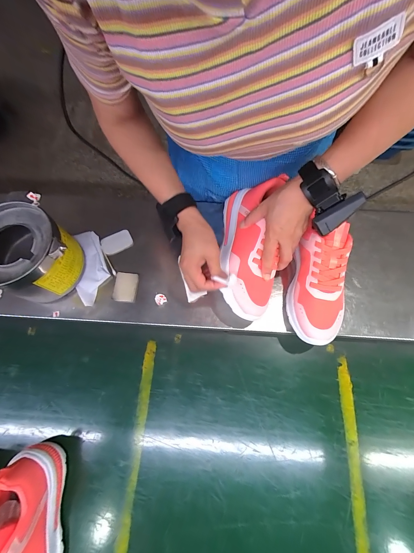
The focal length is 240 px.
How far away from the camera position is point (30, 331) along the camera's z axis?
1.497ft

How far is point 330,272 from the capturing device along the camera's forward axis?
0.38m

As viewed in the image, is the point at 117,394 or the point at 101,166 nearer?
the point at 117,394

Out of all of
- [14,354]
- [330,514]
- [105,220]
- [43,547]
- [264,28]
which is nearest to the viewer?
[264,28]

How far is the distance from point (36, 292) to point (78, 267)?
78 mm

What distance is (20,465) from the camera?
32.4cm

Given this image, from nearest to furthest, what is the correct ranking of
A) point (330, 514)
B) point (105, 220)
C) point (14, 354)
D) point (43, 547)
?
point (43, 547) → point (330, 514) → point (14, 354) → point (105, 220)

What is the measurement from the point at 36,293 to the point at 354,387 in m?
0.56

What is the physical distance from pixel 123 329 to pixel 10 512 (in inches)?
10.80

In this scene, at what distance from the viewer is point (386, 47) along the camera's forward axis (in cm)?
17.3

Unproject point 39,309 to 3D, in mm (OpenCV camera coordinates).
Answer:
(-307, 60, 443)

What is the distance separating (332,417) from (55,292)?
517mm

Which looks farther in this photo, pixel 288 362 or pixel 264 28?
pixel 288 362

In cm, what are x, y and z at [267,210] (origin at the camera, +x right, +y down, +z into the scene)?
(9.1, -10.0, 36.3)

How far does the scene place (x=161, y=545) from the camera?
0.35 metres

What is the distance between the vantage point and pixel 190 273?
1.190 feet

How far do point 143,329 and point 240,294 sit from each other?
20.2 centimetres

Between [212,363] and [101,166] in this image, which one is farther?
[101,166]

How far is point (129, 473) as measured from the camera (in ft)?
1.24

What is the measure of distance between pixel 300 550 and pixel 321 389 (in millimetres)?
218

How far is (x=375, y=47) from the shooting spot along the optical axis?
17.2cm

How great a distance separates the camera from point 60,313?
1.455 feet

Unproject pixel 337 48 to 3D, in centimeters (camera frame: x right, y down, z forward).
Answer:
(9.4, -16.5, 17.5)
